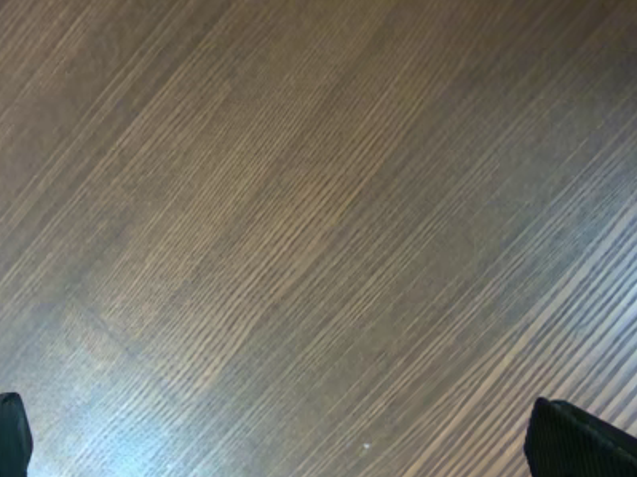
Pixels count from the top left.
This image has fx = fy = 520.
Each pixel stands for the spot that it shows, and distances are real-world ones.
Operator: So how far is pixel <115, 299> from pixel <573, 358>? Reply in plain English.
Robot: Just about 27.0 cm.
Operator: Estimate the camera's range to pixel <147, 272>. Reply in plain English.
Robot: Its depth is about 31.2 cm.
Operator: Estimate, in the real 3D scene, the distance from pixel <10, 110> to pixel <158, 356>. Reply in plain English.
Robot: Just about 18.3 cm.
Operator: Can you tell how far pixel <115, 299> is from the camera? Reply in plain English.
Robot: Approximately 31.3 cm.
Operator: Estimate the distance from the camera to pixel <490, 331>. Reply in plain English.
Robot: Looks like 30.0 cm.
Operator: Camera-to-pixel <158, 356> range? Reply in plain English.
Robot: Pixel <158, 356> sits about 31.1 cm away.
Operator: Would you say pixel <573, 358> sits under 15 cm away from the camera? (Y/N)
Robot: N
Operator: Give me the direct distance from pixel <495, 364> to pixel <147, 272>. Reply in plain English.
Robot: Somewhere around 21.1 cm.
